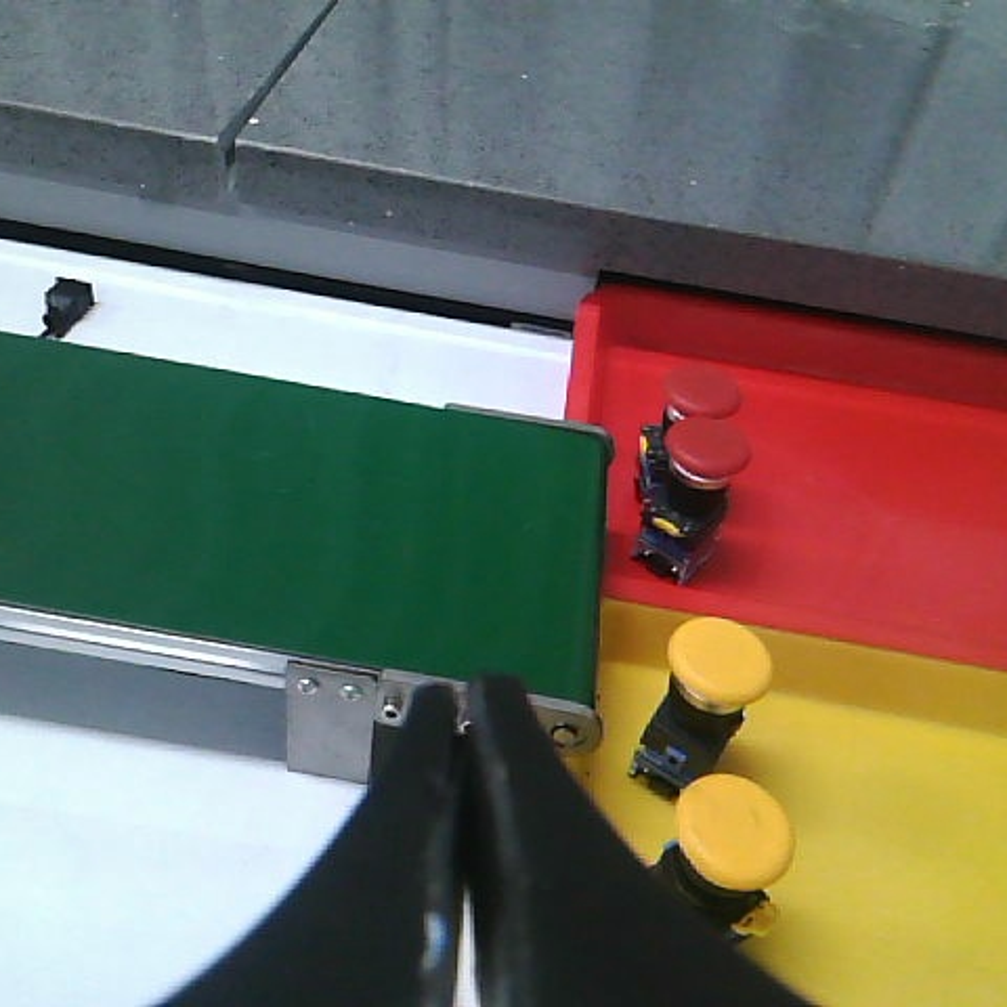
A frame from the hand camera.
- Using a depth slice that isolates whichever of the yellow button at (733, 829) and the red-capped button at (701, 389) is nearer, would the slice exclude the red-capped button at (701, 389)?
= yes
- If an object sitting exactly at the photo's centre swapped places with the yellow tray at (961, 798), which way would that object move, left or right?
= right
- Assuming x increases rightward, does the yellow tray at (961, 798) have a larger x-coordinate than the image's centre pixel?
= yes
